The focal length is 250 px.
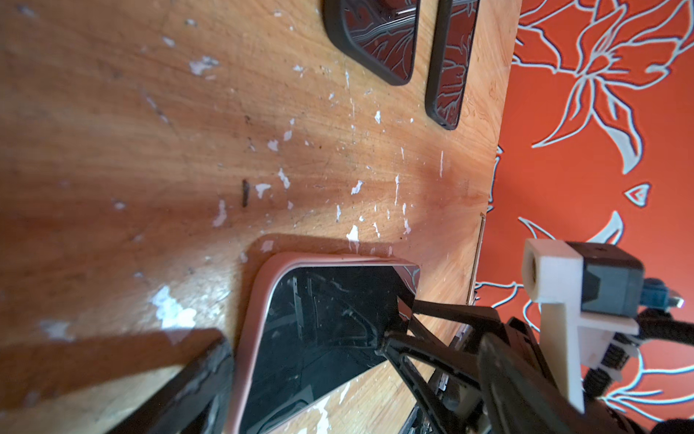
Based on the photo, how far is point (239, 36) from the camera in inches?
3.21

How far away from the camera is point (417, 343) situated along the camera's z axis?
6.66 inches

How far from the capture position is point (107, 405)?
0.07 meters

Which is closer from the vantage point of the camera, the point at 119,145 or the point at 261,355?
the point at 119,145

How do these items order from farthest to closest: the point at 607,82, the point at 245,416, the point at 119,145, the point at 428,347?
the point at 607,82 > the point at 428,347 > the point at 245,416 > the point at 119,145

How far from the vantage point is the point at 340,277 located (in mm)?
129

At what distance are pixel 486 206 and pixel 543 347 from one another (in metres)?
0.44

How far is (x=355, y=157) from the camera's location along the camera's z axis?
0.470 feet

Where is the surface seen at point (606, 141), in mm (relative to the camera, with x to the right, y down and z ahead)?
(543, -148, 498)

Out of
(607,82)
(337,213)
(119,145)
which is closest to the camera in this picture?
(119,145)

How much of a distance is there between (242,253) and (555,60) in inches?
29.73

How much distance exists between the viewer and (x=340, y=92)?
12.4 centimetres

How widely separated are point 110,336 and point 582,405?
22.3cm

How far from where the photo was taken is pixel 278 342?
0.11 meters

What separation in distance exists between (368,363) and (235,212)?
13.5 centimetres

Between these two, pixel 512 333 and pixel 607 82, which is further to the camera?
pixel 607 82

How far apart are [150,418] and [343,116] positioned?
12.5 cm

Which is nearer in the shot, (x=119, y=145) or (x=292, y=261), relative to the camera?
(x=119, y=145)

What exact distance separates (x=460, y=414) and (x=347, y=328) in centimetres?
9.6

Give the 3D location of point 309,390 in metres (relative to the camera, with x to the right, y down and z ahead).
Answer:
(-0.019, 0.082, 0.130)

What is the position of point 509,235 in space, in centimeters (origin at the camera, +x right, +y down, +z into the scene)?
(41.5, 4.3, 62.5)

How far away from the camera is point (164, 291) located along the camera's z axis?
79 mm

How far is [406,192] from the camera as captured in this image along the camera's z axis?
0.21 m
